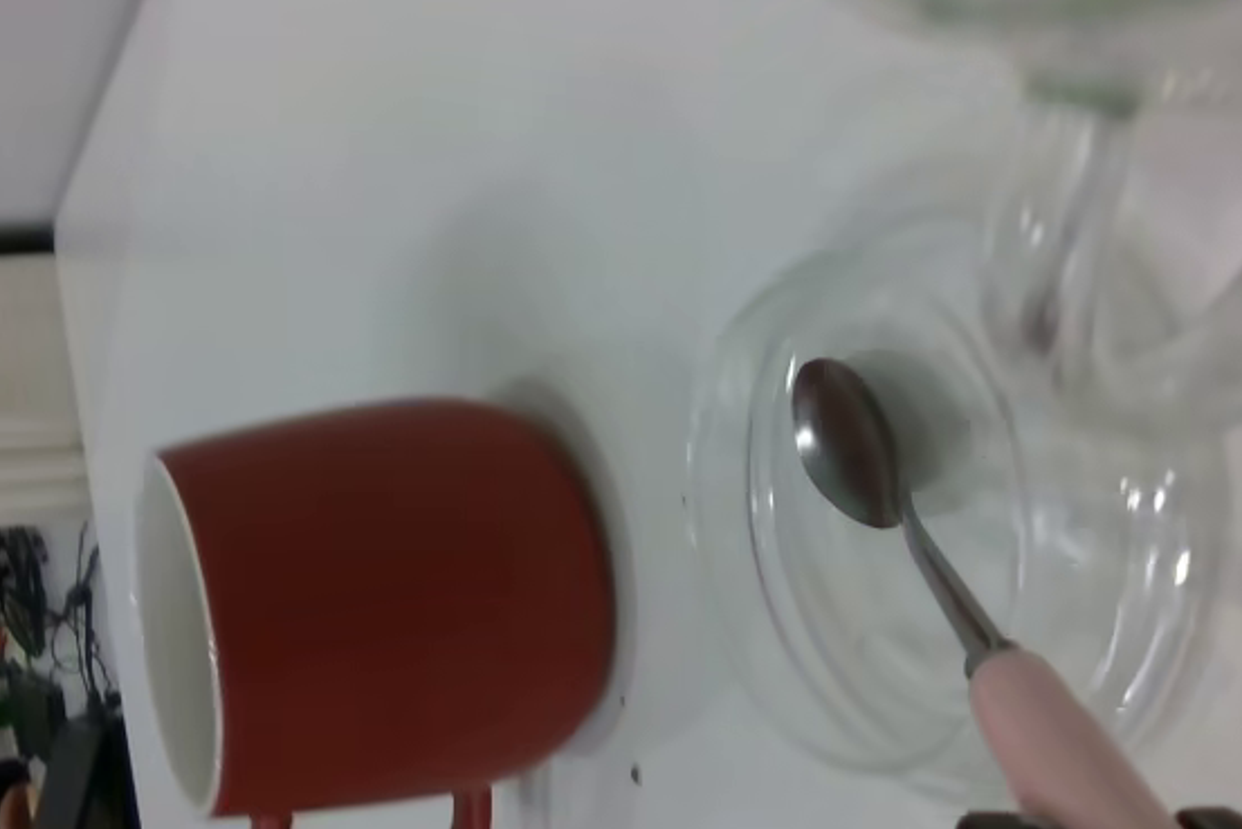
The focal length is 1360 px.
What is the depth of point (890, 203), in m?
0.212
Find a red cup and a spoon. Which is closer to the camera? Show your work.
Red cup: at (378, 596), depth: about 27.1 cm
Spoon: at (1072, 776), depth: about 11.6 cm
Comparison: 11.6 < 27.1
Answer: spoon
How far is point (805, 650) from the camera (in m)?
0.245
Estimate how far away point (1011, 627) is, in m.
0.201
